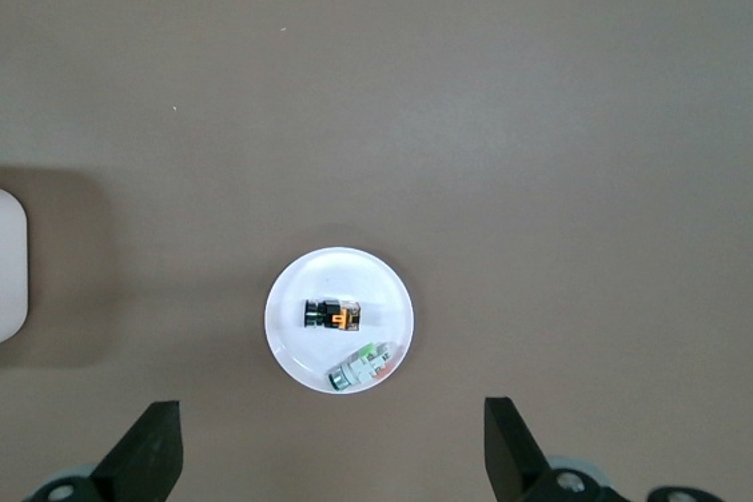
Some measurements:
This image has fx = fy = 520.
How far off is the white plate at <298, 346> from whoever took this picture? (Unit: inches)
25.9 in, roughly.
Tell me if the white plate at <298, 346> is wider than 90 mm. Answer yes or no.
Yes.
